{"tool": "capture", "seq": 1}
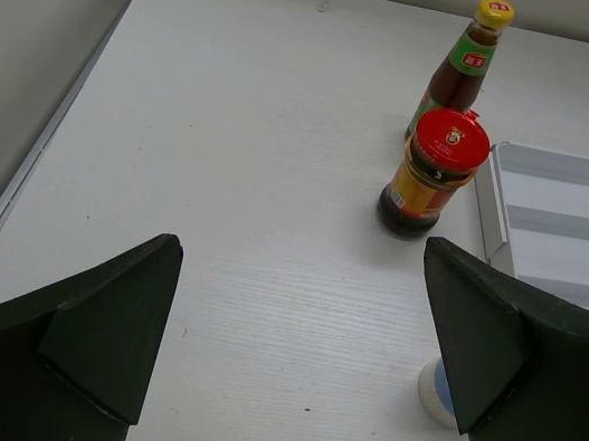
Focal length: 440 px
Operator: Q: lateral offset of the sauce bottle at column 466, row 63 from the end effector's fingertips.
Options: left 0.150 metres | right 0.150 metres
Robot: right 0.150 metres
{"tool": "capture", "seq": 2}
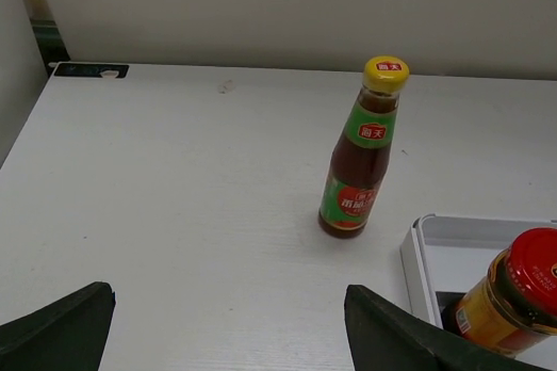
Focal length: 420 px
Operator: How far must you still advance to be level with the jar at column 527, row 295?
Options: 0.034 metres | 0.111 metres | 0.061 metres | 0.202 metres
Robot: 0.061 metres
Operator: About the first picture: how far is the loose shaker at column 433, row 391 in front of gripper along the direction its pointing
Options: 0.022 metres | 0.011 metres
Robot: 0.022 metres
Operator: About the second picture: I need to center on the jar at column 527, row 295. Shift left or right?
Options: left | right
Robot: right
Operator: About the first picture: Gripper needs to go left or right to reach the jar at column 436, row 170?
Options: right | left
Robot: right
